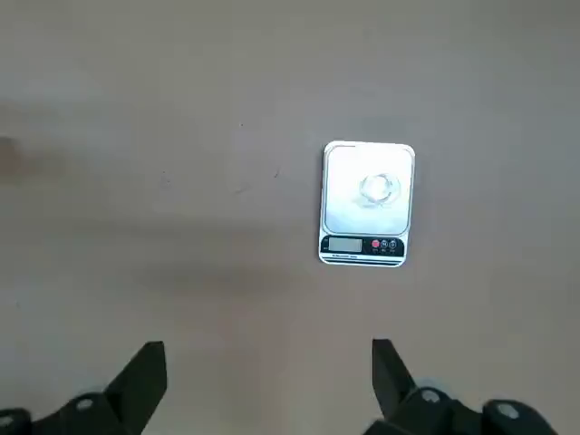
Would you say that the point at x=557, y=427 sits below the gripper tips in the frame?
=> Yes.
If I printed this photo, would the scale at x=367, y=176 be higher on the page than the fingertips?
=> Yes.
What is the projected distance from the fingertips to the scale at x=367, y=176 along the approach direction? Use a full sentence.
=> The forward offset of the scale at x=367, y=176 from the gripper's fingertips along the tool axis is 41.9 cm.
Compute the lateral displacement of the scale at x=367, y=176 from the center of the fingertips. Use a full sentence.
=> To line the gripper up with the scale at x=367, y=176, it needs to move 12.9 cm to the right.
